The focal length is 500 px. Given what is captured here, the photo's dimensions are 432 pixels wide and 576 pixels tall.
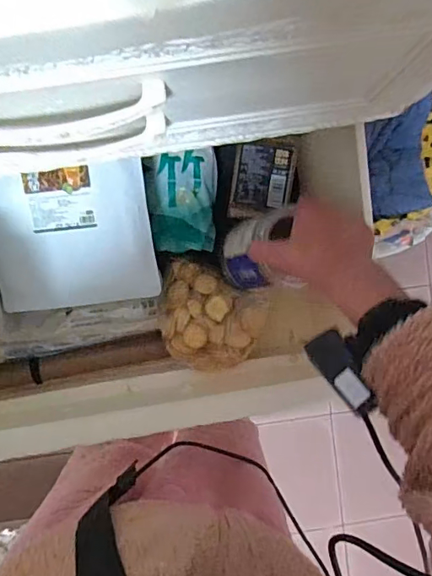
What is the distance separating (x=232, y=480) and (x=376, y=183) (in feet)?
2.627

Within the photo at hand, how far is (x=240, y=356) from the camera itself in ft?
1.911

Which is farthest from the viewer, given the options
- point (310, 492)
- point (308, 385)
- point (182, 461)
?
point (310, 492)

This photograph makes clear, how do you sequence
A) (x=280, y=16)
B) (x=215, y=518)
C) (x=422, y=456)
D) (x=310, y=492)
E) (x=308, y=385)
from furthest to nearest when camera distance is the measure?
1. (x=310, y=492)
2. (x=308, y=385)
3. (x=215, y=518)
4. (x=422, y=456)
5. (x=280, y=16)

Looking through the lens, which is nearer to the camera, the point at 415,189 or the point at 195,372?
the point at 195,372

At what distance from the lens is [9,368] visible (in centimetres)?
59.2

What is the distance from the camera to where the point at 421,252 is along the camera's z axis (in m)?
1.248

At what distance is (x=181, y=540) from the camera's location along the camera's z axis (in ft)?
1.131

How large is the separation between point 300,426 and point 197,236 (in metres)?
0.904

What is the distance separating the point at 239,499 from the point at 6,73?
45.7cm

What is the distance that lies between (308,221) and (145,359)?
0.282 m

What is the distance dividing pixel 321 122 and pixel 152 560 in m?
0.372

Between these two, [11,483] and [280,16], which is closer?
[280,16]

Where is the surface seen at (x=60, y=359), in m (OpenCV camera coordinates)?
(-0.191, 0.088, 0.603)

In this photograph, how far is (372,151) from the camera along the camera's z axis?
1.139m

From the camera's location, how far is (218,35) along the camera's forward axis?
0.852ft

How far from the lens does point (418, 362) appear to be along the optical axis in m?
0.312

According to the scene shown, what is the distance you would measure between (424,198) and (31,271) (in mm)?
890

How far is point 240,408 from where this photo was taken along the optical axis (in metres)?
0.499

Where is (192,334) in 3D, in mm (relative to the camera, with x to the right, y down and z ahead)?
(-27, 54, 564)

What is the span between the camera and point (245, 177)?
0.583 m

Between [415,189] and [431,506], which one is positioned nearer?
[431,506]

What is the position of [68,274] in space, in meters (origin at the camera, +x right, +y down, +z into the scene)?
(-0.154, -0.013, 0.520)
